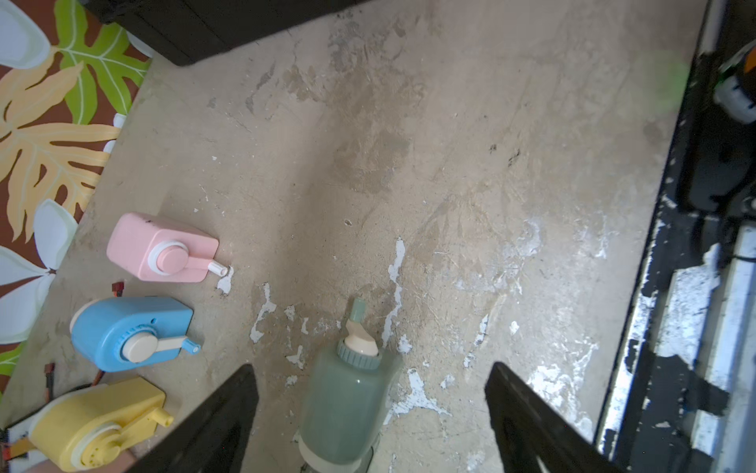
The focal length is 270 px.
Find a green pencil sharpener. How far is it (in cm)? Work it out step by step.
Pixel: (347, 401)
Edges: (309, 379), (386, 401)
Size in the image = √((386 - 309)² + (401 - 379)²) = 80 px
True size ≈ 5.6 cm
Depth = focal length × true size / size in the image = 270 × 5.6 / 80 = 18.9 cm
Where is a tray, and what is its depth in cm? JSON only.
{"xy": [689, 308], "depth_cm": 19.5}
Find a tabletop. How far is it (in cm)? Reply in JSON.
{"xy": [471, 164], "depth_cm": 26.2}
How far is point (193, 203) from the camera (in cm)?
36.2
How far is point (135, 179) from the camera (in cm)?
40.9
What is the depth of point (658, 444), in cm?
18.7
